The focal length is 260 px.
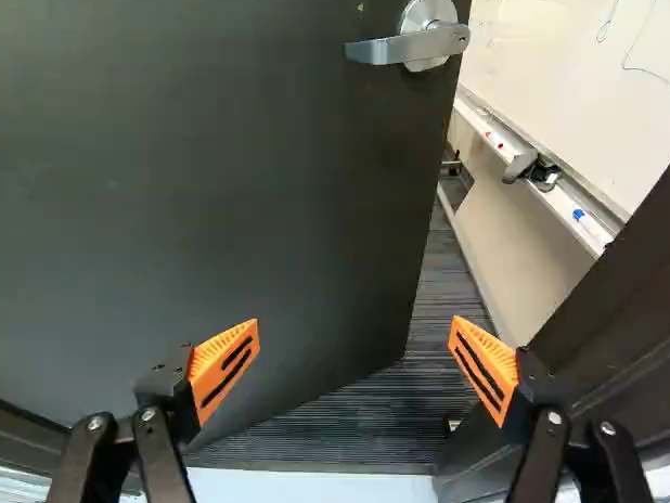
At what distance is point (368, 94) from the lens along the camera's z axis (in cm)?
37.6

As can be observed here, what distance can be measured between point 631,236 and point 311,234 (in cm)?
40.7

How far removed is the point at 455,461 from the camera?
1.810ft

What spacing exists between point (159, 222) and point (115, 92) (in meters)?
0.158

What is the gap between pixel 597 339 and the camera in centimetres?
19.8

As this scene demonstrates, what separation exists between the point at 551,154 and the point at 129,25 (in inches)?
35.22

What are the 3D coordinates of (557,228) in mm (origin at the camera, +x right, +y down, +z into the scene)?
(725, -77, 800)

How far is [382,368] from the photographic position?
97.2 cm

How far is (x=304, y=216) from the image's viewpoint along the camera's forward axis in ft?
1.501

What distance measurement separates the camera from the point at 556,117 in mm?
657

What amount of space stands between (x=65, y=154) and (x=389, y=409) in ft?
3.305

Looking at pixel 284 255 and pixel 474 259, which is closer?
pixel 284 255

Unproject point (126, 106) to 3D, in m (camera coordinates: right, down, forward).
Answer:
(-0.227, -0.157, 0.295)

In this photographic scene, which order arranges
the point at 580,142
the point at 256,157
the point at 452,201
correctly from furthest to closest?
the point at 452,201
the point at 580,142
the point at 256,157

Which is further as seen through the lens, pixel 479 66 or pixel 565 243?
pixel 479 66

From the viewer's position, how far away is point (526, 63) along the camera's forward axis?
0.773 meters

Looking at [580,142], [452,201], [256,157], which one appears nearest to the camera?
[256,157]

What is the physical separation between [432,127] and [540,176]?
467 mm

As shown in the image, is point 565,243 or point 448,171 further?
point 448,171

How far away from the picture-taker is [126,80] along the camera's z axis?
28.3cm

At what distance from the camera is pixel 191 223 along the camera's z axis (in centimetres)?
39.6

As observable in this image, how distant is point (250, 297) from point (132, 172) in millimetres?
280

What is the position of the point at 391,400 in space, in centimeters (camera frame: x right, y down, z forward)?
(20.5, 53.9, 89.2)
